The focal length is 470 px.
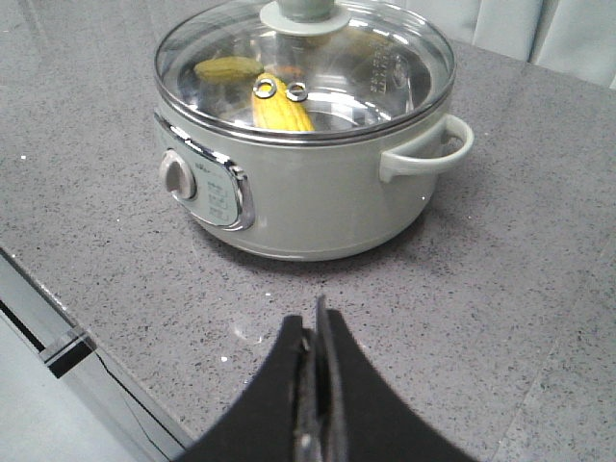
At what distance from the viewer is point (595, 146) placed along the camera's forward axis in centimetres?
52.7

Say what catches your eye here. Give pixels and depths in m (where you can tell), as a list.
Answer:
- corn [281,110]
- dial [178,175]: 0.352 m
- round knob [305,12]

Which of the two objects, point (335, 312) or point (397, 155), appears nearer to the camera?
point (335, 312)

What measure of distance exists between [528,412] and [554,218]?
0.20 metres

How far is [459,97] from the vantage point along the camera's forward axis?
602 mm

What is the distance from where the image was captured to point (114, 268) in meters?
0.40

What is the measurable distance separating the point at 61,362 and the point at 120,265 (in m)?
0.11

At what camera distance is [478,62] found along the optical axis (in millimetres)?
668

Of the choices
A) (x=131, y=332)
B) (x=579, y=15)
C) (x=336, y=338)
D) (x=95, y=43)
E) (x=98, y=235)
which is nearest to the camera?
(x=336, y=338)

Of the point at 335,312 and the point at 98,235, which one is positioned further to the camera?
the point at 98,235

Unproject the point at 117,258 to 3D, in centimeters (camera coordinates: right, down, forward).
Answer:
(-16.2, 3.3, 41.2)

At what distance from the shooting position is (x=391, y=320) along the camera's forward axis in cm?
36.7

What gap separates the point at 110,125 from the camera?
560mm

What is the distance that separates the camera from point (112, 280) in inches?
15.56

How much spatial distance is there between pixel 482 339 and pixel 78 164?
0.43m

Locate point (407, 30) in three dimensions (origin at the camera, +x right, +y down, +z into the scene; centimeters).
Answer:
(8.8, -16.2, 40.7)

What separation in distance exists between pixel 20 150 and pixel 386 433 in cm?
56.9

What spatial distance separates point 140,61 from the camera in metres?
0.68
